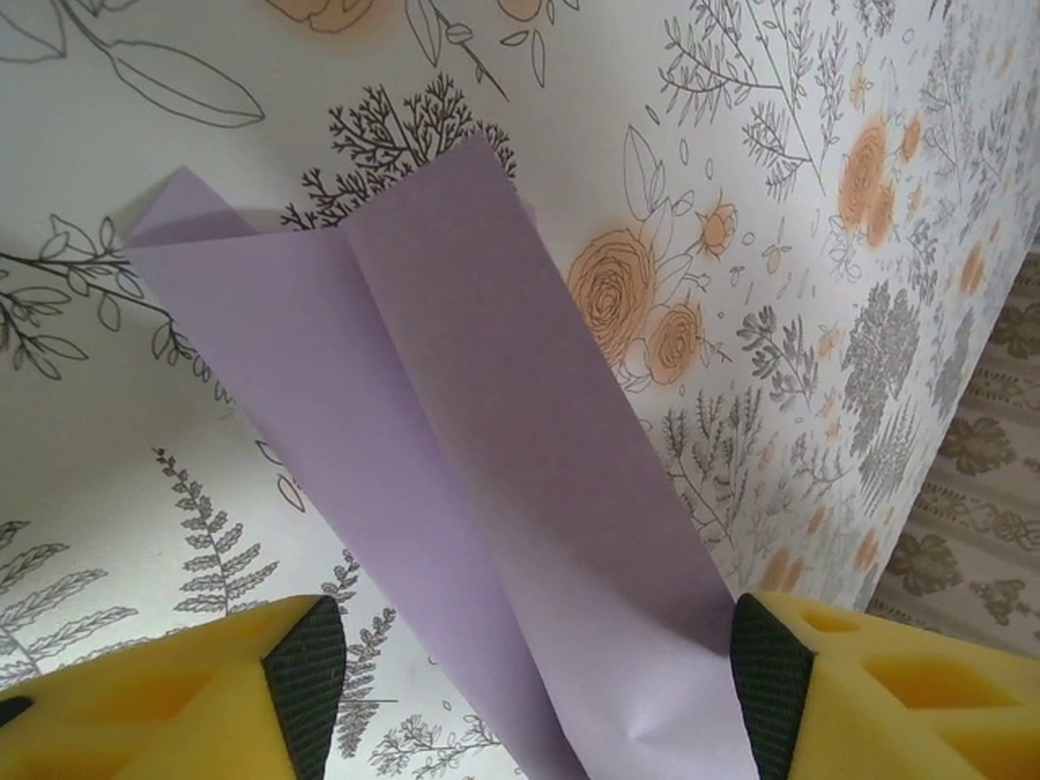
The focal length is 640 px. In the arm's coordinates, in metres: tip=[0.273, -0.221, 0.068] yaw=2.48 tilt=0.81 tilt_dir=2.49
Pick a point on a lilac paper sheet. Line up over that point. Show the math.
Lilac paper sheet: pixel (499, 494)
Going straight down, the gripper lands at: (363, 499)
Gap right in the image ≈ 0.011 m
Gap up in the image ≈ 0.009 m
Image right, in the arm's axes = (cos(yaw), sin(yaw)) = (cos(2.48), sin(2.48)) = (-0.789, 0.614)
Image up, in the arm's axes = (-sin(yaw), cos(yaw)) = (-0.614, -0.789)
Move = gap right · image right + gap up · image up = 0.011 · (-0.789, 0.614) + 0.009 · (-0.614, -0.789) = (-0.014, 0.000) m
New position = tip + move = (0.273, -0.221) + (-0.014, 0.000) = (0.259, -0.221) m
Length of the move = √((-0.014)² + 0.000²) = 0.014 m
Lined up before the move (within 0.02 m)? 0.014 < 0.02, so yes
